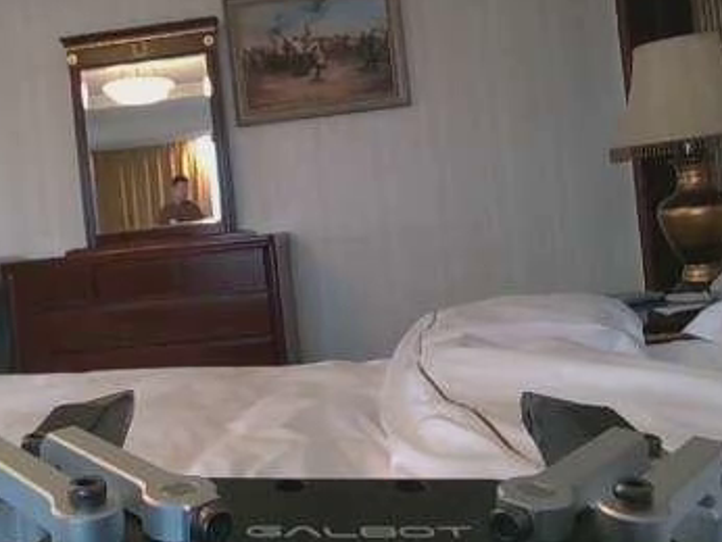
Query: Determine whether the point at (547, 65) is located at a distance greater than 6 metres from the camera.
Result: no
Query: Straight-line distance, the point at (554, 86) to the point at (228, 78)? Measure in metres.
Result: 1.38
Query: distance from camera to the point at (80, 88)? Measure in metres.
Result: 3.49
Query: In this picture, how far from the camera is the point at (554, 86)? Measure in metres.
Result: 3.46
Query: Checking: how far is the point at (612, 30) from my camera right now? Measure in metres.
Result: 3.43
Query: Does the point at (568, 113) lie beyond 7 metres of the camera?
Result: no
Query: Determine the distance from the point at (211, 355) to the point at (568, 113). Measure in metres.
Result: 1.77
